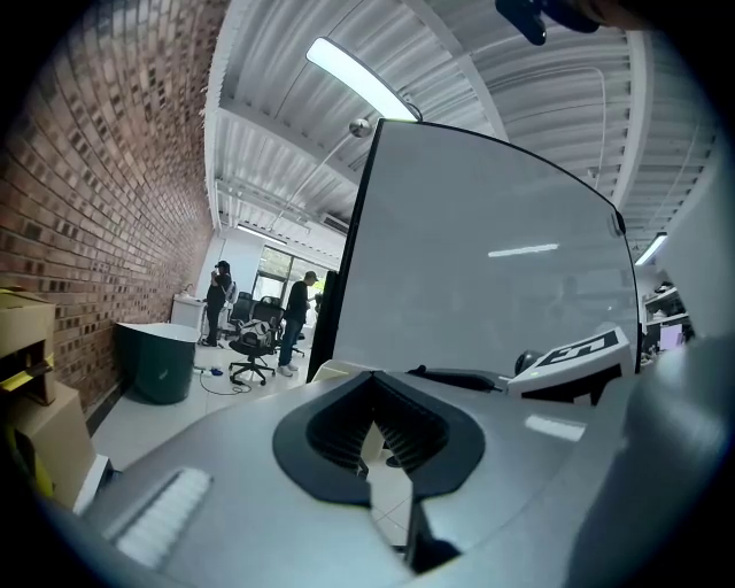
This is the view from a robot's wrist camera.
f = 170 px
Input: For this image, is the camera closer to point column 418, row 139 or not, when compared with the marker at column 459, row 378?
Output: No.
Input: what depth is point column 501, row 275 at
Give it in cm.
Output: Approximately 32.1cm.
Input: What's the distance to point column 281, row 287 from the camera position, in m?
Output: Approximately 3.789m.
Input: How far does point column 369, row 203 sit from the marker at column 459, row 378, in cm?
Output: Approximately 37.8cm.
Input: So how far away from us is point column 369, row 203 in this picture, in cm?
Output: Approximately 37.5cm.
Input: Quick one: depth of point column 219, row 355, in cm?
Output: Approximately 224.7cm.
